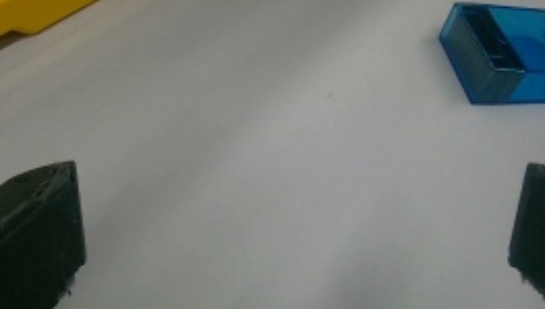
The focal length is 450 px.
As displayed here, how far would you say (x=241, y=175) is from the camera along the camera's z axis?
177mm

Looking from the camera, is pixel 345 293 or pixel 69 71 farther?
pixel 69 71

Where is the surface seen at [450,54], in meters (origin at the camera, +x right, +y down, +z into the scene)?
(0.090, -0.050, 0.230)

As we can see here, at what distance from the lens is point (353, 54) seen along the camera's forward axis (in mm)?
228

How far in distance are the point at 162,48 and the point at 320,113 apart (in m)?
0.084

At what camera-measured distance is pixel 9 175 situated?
167 millimetres

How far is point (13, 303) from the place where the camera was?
6.4cm

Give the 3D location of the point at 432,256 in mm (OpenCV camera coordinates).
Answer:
(57, 36, 162)

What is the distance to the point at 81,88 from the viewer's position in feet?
0.651

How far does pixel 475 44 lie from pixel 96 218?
0.181 meters

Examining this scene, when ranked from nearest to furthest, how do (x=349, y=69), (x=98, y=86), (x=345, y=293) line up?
(x=345, y=293), (x=98, y=86), (x=349, y=69)

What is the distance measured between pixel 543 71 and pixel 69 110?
8.21 inches

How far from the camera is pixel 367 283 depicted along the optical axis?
0.154m

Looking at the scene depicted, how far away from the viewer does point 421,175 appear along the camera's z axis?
0.605ft

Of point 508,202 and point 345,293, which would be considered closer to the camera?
point 345,293

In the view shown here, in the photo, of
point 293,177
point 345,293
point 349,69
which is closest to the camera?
point 345,293

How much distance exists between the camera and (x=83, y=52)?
0.213 meters

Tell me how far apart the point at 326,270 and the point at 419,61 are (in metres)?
0.127

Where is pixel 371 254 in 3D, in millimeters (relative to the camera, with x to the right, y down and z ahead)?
(35, 35, 161)

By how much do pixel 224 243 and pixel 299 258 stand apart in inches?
1.04

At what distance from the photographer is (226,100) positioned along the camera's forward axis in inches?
7.92

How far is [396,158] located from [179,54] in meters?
0.113
